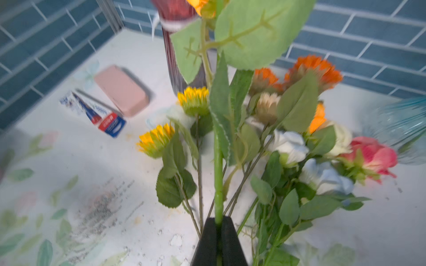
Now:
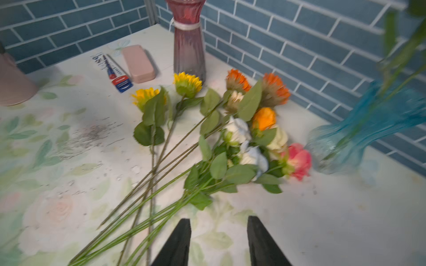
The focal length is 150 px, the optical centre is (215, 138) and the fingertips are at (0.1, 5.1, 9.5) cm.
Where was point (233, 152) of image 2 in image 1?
[289, 175]
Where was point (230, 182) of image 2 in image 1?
[305, 220]
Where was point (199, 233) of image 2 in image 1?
out of view
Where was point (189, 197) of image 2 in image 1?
[265, 261]
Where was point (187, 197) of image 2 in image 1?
[263, 263]
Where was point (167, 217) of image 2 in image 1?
out of view
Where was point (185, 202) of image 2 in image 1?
out of view
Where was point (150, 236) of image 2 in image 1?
out of view
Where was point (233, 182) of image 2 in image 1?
[309, 219]
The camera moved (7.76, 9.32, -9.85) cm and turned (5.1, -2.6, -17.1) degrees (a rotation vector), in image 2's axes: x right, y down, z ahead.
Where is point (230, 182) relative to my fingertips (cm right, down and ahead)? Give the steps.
Match in image 1: (305, 220)
Lens distortion: small
With the camera's turn undone = (305, 220) rotated by (-5.1, 2.6, 17.1) degrees = (287, 267)
Parallax in y = 267 - 182 = 85 px
Pixels from centre = 267 - 138 = 129 px
Depth = (focal length * move down - pixels from centre * move ahead) / parallax = (150 * 9.32 - 129 * (-9.85)) / 85 = (1398 - (-1270.65)) / 85 = 2668.65 / 85 = 31.4 cm
Right of the camera ≈ 3.2 cm
Down from the camera ≈ 8.8 cm
Offset = (right, down, depth) - fingertips = (3.2, 8.8, 31.4) - (0.1, 5.1, 9.5) = (3.1, 3.7, 21.9) cm
Between the fingers? no
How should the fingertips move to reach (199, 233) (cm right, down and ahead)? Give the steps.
Match in image 1: out of view, so can't triangulate
Estimated depth ≈ 29.0 cm
Right of the camera ≈ -3.1 cm
Down from the camera ≈ 17.3 cm
Offset = (right, down, depth) - fingertips = (-3.1, 17.3, 29.0) - (0.1, 5.1, 9.5) = (-3.2, 12.2, 19.5) cm
Between the fingers? no
